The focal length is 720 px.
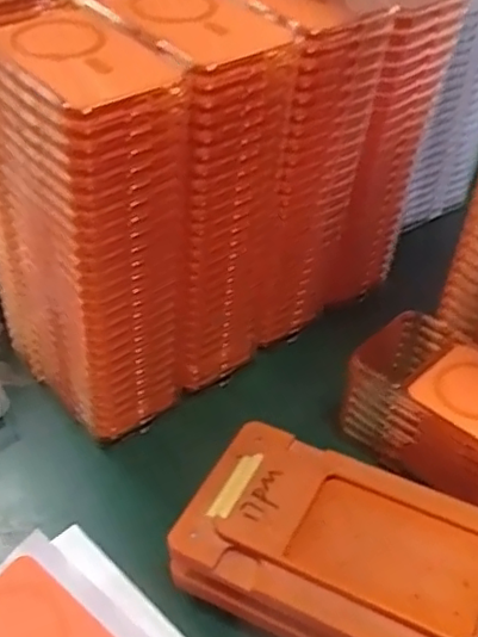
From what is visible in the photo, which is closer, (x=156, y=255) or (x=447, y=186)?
(x=156, y=255)

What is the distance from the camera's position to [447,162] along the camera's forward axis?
77.3 cm

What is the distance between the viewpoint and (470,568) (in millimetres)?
410

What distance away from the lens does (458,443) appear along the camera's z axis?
0.473 metres

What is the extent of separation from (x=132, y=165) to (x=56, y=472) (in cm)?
25.6

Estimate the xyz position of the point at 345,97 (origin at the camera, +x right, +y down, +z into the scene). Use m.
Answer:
(0.071, -0.147, 0.497)

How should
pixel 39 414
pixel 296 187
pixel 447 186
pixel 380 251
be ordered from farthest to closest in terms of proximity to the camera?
1. pixel 447 186
2. pixel 380 251
3. pixel 39 414
4. pixel 296 187

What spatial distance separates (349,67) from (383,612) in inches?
13.36

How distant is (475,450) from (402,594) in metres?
0.115

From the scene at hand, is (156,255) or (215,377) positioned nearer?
(156,255)

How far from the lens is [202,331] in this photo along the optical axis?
55.4cm

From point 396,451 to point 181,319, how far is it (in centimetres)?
17.9

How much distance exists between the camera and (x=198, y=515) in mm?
437

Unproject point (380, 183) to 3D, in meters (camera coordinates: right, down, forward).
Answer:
(0.116, -0.111, 0.608)

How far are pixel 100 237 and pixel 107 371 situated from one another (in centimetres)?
12.3

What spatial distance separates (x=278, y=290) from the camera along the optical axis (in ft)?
1.900

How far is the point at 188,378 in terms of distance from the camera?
575 millimetres

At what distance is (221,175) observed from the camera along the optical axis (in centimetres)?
46.7

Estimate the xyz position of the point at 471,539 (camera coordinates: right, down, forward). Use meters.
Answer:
(0.137, 0.131, 0.423)

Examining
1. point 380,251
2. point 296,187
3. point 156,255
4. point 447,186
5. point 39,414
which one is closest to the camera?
point 156,255

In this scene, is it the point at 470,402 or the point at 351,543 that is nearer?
the point at 351,543

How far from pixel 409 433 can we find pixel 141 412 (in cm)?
20.3

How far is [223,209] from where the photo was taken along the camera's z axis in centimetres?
49.0
